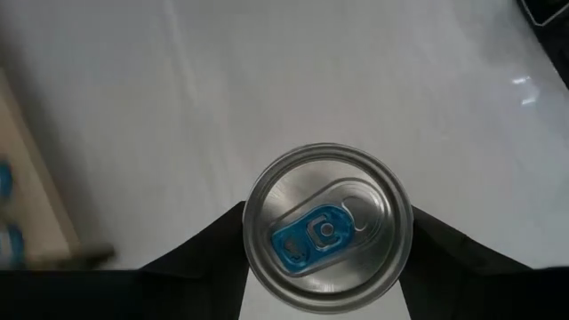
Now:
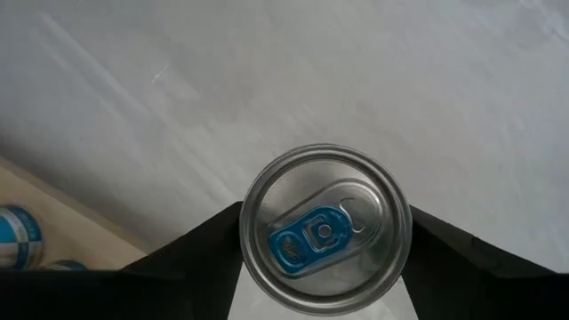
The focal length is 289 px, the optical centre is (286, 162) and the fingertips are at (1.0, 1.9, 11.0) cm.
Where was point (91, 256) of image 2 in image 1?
[31, 226]
